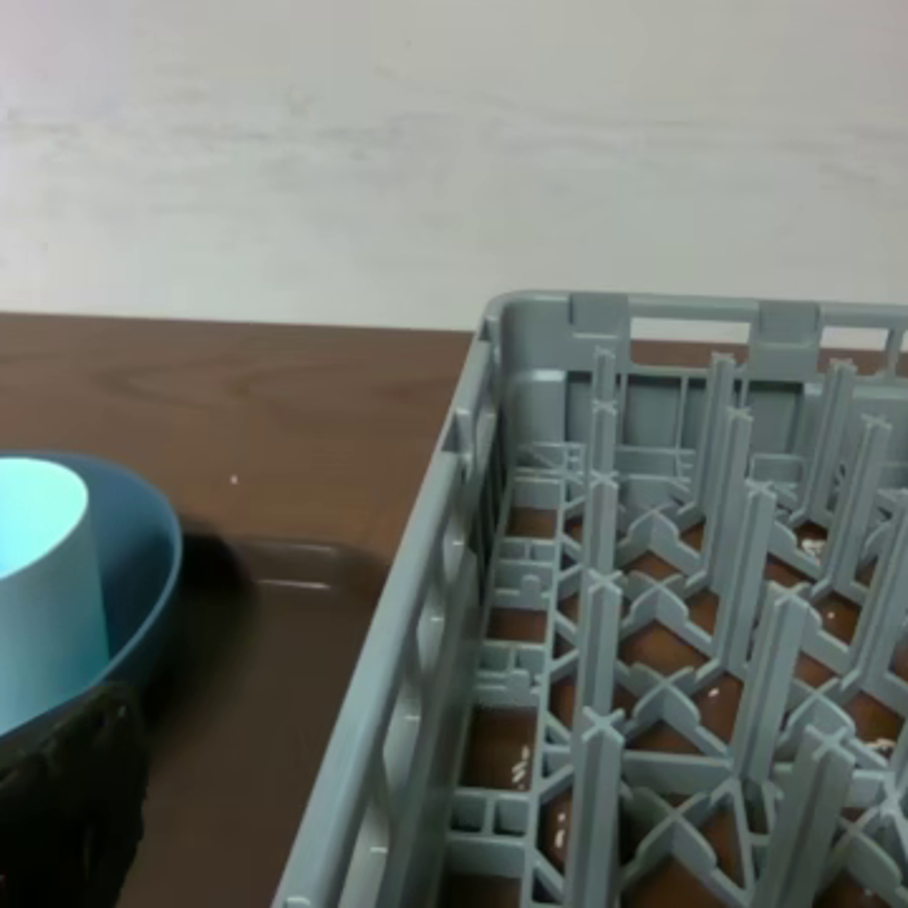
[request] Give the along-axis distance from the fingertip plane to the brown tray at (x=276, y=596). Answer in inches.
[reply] 9.0 inches
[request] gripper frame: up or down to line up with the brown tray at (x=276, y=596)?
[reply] down
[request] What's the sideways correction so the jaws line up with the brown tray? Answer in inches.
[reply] 4.4 inches left
